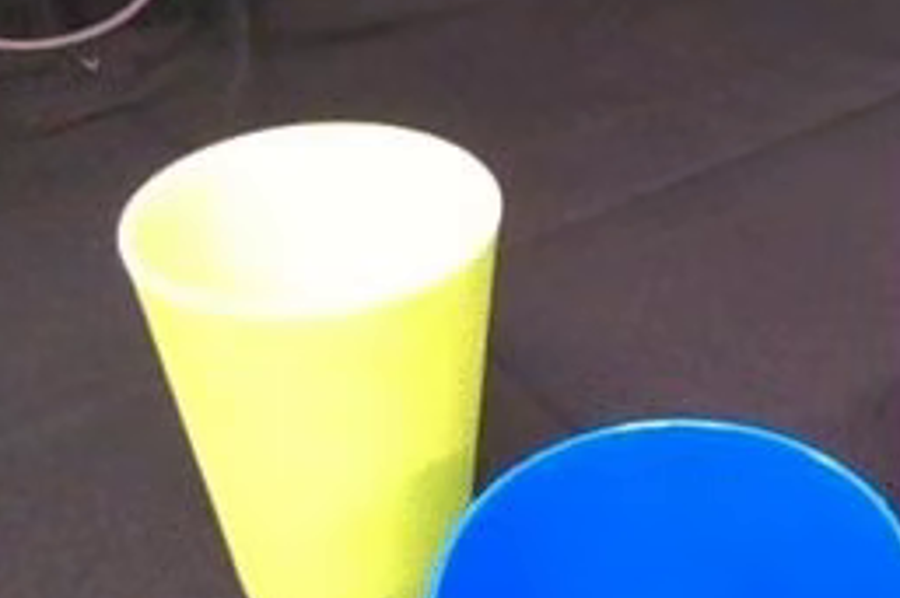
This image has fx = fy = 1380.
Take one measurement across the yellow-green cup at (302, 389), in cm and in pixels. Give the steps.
Actual size ≈ 5.6 cm
Edges: (183, 433), (493, 321)
Size in pixels = √((493 − 183)² + (433 − 321)²) = 330 px
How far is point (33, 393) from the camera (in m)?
0.323
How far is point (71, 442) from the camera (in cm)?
30.8
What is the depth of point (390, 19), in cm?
51.7
